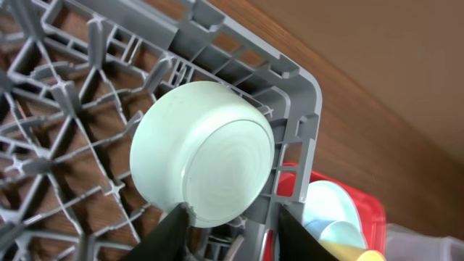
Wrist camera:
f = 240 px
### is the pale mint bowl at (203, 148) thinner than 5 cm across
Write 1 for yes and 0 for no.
0

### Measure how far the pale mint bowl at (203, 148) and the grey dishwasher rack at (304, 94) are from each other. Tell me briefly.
approx 16.5 cm

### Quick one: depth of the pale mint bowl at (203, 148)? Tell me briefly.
Depth: 15.2 cm.

